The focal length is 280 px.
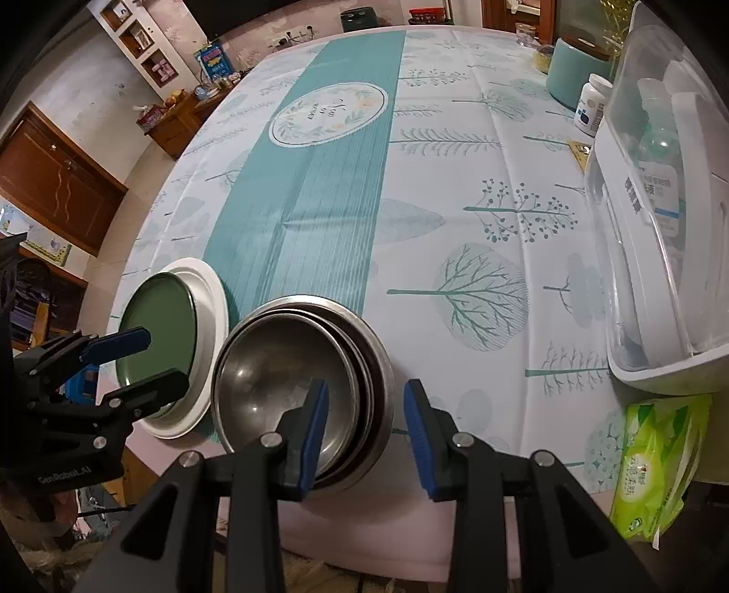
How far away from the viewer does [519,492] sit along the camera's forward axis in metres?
0.063

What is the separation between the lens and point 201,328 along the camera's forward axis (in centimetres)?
25.4

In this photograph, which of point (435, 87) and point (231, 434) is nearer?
point (231, 434)

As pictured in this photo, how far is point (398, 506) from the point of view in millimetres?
190

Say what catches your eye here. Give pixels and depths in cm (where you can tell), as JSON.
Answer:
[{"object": "green tissue pack", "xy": [655, 460]}, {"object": "white plate", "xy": [214, 296], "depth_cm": 27.0}, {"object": "white lidded storage box", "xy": [660, 228]}, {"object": "green plate", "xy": [159, 333], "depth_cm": 27.1}]

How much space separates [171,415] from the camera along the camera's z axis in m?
0.236

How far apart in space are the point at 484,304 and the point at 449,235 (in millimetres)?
75

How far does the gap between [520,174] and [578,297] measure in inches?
6.03

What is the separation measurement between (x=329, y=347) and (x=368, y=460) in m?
0.077

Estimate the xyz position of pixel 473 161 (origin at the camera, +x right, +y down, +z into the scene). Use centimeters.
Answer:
(12.4, -17.8, 27.1)

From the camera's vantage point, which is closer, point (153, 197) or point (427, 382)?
point (427, 382)

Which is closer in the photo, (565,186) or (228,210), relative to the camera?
(565,186)

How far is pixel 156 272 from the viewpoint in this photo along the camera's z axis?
1.119ft

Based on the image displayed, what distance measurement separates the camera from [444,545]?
0.169m

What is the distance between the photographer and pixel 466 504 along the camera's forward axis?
0.054 m

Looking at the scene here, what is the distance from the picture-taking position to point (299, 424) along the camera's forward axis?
3.48 inches

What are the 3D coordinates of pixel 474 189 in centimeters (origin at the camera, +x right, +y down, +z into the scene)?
(11.6, -13.4, 25.9)

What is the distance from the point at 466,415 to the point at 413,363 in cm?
6.2
